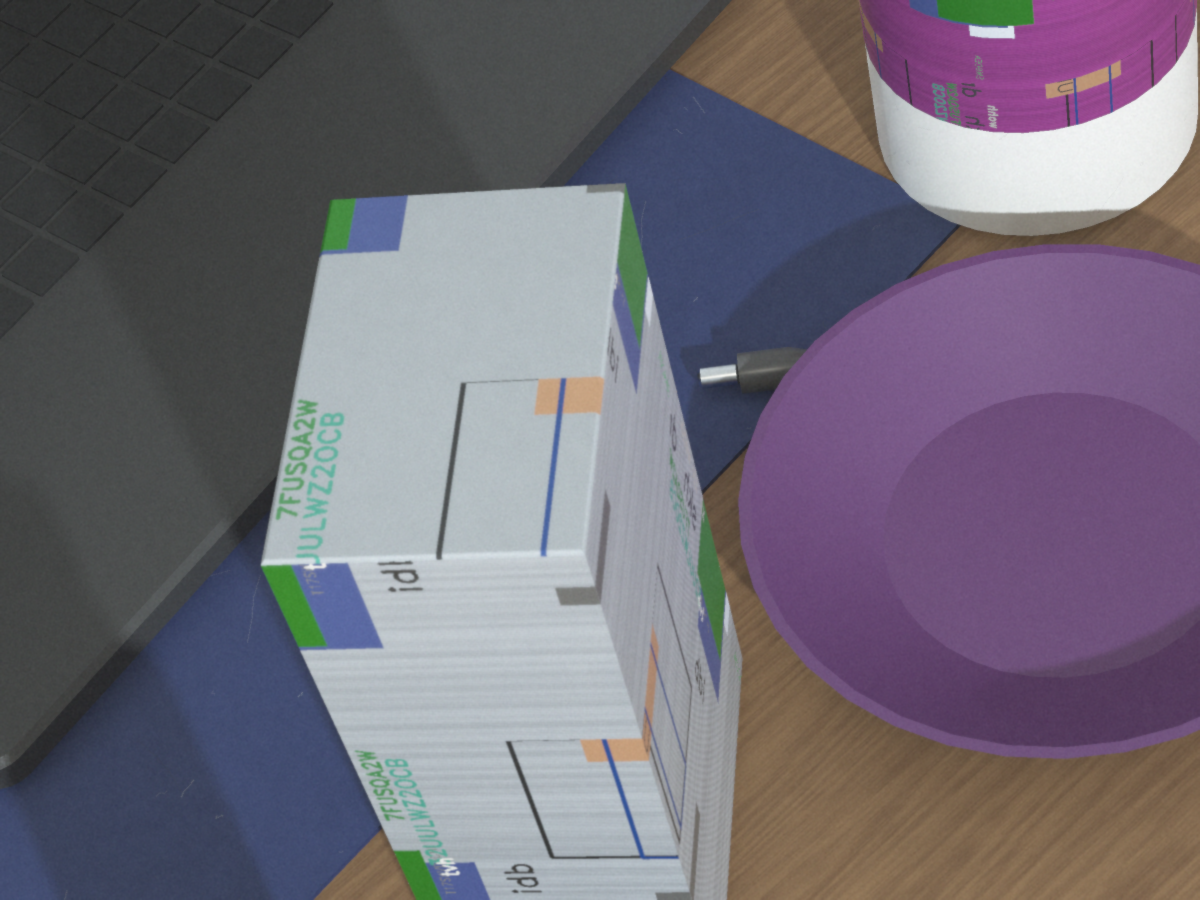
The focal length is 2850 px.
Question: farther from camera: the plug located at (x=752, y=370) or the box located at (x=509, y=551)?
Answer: The plug

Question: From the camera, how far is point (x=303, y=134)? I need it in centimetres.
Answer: Approximately 82.0cm

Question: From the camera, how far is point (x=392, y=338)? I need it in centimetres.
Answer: Approximately 54.8cm

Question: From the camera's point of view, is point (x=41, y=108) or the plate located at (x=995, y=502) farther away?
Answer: Point (x=41, y=108)

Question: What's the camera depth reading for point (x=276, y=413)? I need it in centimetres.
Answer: Approximately 75.7cm

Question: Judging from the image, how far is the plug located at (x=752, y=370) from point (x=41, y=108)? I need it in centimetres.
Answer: Approximately 24.5cm

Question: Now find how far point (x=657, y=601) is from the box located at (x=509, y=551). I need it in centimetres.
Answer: Approximately 7.6cm

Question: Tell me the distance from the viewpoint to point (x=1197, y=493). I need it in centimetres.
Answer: Approximately 70.2cm

